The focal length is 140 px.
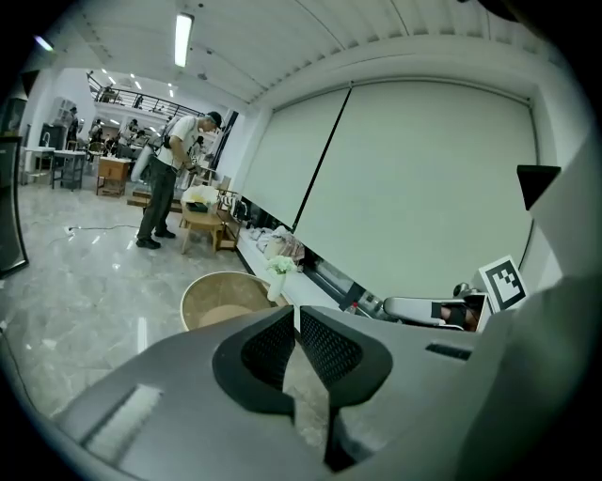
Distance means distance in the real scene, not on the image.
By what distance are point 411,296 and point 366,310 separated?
20.70 inches

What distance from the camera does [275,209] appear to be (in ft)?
5.808

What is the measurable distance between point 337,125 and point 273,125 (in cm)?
153.0

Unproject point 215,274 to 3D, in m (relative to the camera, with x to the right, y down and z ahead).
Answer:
(-0.544, 0.236, 0.835)

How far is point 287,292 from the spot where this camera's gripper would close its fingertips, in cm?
115.7

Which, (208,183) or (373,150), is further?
(208,183)

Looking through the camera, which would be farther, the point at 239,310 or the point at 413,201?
the point at 239,310

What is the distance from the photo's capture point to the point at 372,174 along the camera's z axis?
38.76 inches

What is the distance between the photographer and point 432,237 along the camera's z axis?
0.691 metres

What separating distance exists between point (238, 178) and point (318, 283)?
2.371 metres

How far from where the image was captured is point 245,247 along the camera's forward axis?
1.855 meters

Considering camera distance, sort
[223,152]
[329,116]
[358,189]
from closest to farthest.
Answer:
1. [358,189]
2. [329,116]
3. [223,152]

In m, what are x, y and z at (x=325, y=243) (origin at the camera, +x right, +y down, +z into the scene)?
(0.232, 0.044, 1.226)

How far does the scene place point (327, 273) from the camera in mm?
1489

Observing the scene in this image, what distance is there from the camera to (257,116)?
2229 millimetres

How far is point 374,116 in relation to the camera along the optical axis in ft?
3.119

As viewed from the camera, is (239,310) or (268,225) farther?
(268,225)

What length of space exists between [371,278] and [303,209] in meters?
0.914

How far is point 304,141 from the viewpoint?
1.535m

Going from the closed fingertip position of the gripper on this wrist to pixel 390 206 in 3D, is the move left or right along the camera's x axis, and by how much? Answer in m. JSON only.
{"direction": "right", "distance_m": 0.633}

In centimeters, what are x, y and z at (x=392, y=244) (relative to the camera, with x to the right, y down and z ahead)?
(62.9, 4.0, 85.8)

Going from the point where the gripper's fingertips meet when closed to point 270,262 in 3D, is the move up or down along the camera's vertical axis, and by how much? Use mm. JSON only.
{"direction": "down", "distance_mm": 76}

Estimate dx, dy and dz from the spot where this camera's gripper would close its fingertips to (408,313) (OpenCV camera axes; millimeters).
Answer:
(129, 41, 30)

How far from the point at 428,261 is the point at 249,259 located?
69.68 inches

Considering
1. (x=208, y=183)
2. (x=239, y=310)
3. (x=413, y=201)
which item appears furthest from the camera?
(x=208, y=183)

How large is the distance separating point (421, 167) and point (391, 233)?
1.694 ft

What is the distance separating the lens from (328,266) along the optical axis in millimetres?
1496
